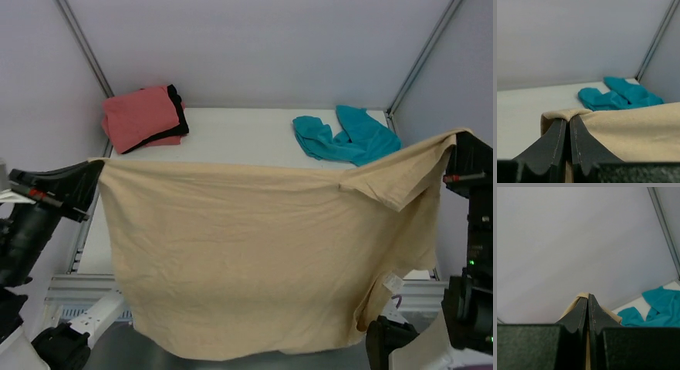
What's the camera's distance to the cloth at (563, 115) (inches)?
5.2 inches
From where the camera sits, does point (524, 39) lie nearer than point (632, 97)? (yes/no)
yes
Check which of point (599, 1) and point (553, 139) is farther from the camera.
point (599, 1)
How much distance separates the camera from point (547, 76) (inches)?
40.5 inches
what depth is point (563, 138) at
Measure in inches.
3.9 inches
Point (508, 83) is how far from the camera (inches)?
37.4 inches
